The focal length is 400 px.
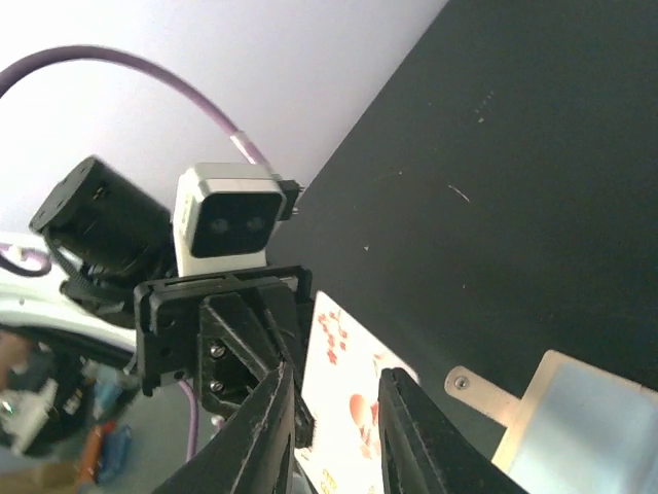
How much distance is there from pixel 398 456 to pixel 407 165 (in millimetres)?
484

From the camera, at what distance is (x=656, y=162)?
0.296m

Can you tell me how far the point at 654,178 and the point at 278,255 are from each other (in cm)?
49.5

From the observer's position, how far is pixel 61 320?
1.391 ft

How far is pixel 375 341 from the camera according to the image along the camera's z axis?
0.415 feet

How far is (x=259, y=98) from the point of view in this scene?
27.31 inches

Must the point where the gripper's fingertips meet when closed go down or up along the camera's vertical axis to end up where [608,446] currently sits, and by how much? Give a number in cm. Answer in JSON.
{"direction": "down", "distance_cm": 8.1}

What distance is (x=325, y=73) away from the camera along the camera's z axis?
720mm

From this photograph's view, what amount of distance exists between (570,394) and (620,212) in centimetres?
14.2

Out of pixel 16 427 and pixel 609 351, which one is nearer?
pixel 609 351

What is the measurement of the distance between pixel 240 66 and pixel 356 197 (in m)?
0.307

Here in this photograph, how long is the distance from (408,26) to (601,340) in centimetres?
67.5

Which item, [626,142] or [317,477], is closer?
[317,477]

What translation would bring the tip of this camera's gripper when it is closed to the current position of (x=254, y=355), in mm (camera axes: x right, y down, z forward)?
(-34, 15, 84)

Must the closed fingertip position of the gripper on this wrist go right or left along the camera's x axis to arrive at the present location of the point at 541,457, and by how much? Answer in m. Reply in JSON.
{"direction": "right", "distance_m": 0.134}

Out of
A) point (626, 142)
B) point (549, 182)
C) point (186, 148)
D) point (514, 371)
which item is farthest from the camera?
point (186, 148)

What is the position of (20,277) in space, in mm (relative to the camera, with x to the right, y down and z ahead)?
(-268, 26, 350)

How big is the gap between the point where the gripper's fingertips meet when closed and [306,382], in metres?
0.075

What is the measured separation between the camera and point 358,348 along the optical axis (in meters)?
0.135

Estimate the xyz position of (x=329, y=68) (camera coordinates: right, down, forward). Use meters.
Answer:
(0.008, -0.322, 0.718)

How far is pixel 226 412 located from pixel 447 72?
1.784 feet

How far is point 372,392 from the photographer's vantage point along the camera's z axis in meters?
0.130

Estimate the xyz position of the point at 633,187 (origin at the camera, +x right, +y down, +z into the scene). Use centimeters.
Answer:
(23.2, -4.5, 29.8)

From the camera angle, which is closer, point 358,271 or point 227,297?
point 227,297

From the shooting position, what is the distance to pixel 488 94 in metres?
0.478

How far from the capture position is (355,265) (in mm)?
500

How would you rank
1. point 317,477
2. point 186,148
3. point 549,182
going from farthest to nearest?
1. point 186,148
2. point 549,182
3. point 317,477
